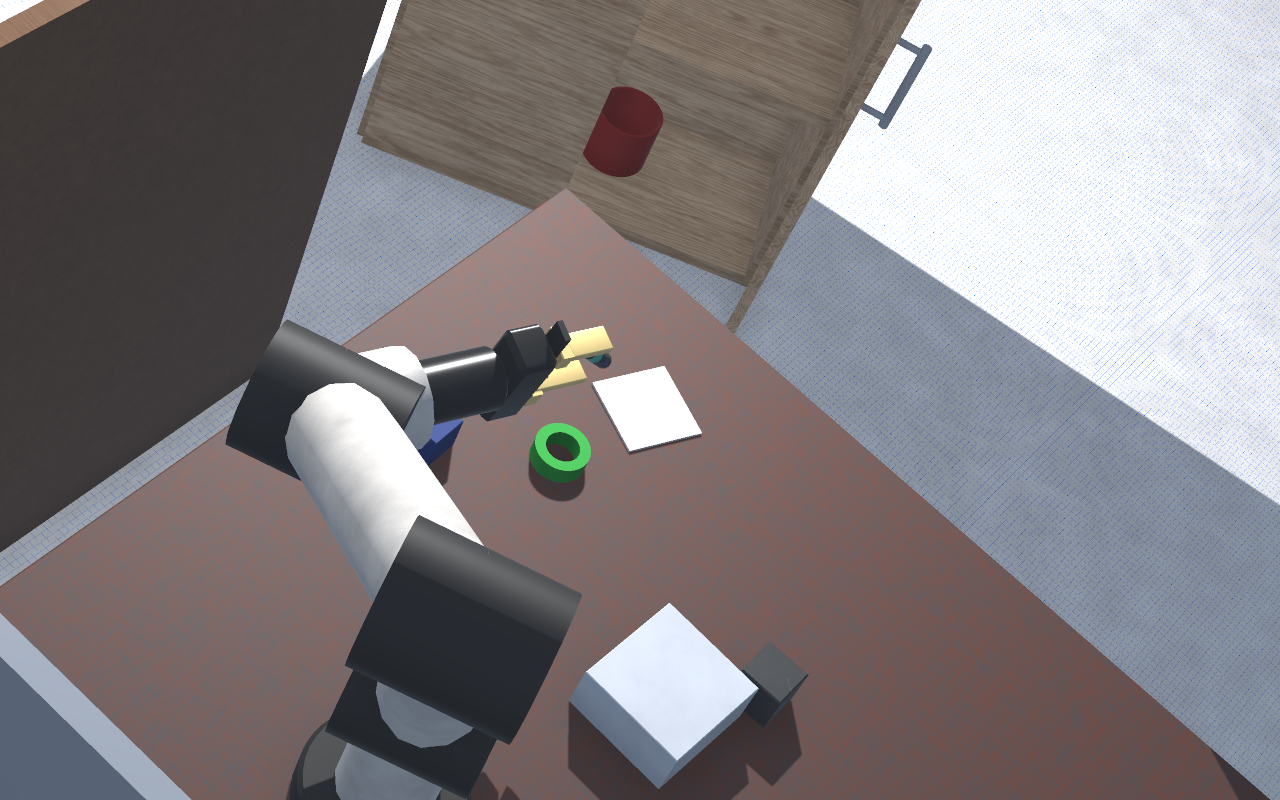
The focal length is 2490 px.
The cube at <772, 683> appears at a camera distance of 6.9 feet.
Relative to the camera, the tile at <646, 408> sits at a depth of 7.6 feet.
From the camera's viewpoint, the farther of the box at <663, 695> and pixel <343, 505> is the box at <663, 695>.
